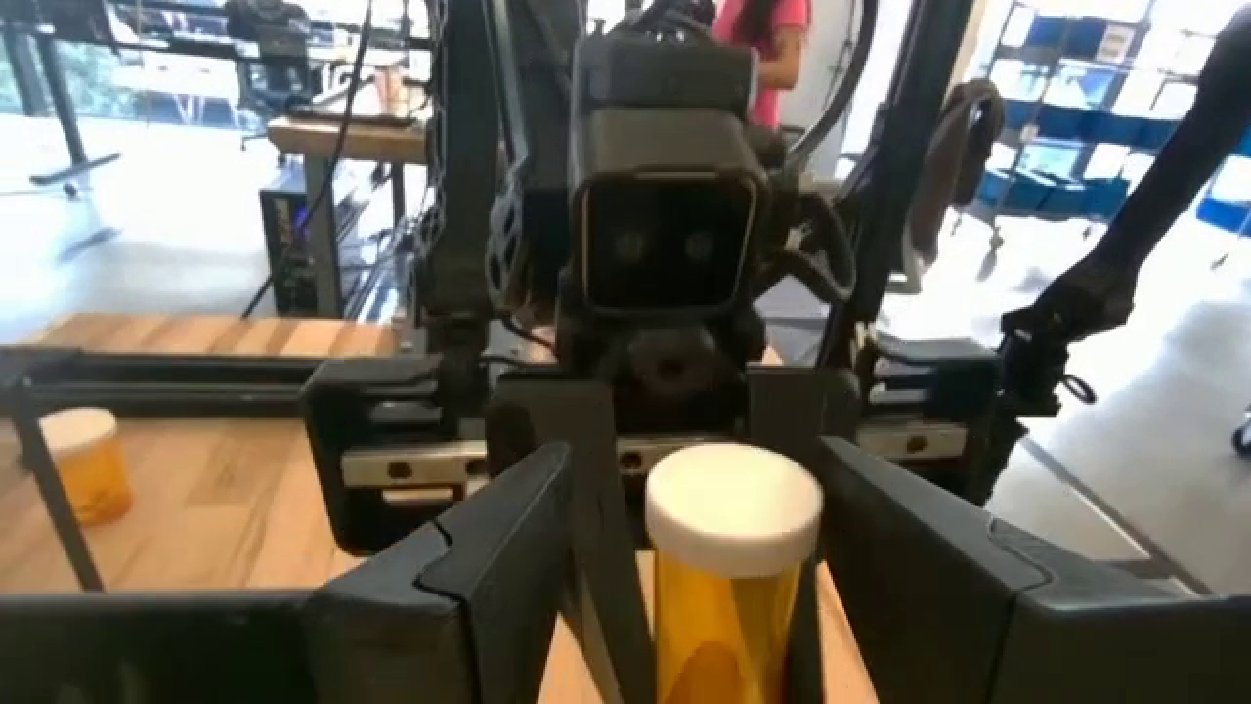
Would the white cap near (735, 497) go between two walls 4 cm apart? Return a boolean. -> true
